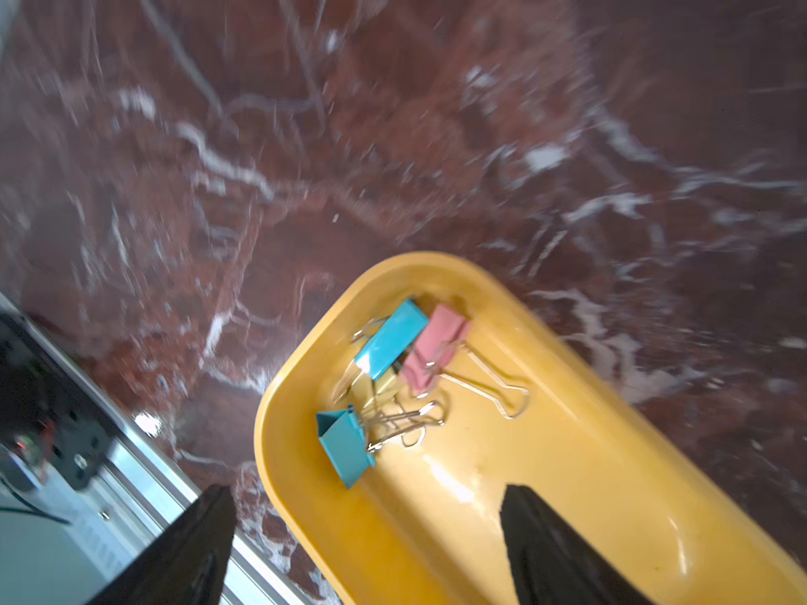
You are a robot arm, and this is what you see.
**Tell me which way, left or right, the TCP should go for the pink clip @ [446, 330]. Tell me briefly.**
From what I can see, right.

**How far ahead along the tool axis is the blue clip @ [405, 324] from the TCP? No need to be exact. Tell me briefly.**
About 121 millimeters along the axis.

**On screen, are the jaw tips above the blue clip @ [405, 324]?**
No.

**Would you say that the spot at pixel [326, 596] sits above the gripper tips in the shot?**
No.

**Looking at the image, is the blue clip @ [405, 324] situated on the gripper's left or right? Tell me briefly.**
Right!

